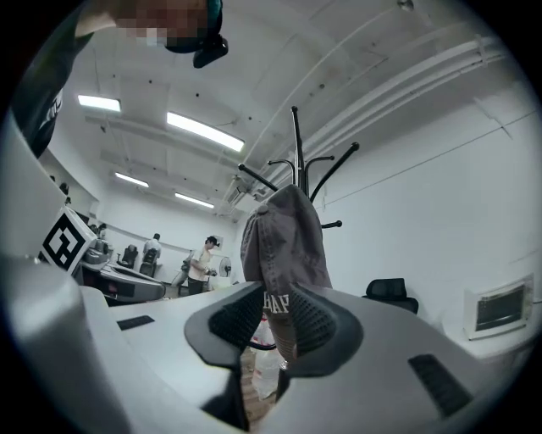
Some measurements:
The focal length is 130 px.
further back: the spot at column 227, row 157 or the spot at column 223, row 104: the spot at column 227, row 157
the spot at column 221, row 145 z distance from camera: 9.4 ft
the spot at column 228, row 150 depth estimate: 10.3 ft
the spot at column 378, row 217 distance to camera: 4.1 ft
depth to the spot at column 355, row 227: 4.9 ft
the spot at column 323, row 201 depth (from camera): 6.8 ft
straight-line distance the spot at column 378, row 217 to the spot at column 228, row 150: 11.7 ft
Euclidean the spot at column 355, row 227–the spot at column 227, row 157: 10.9 ft
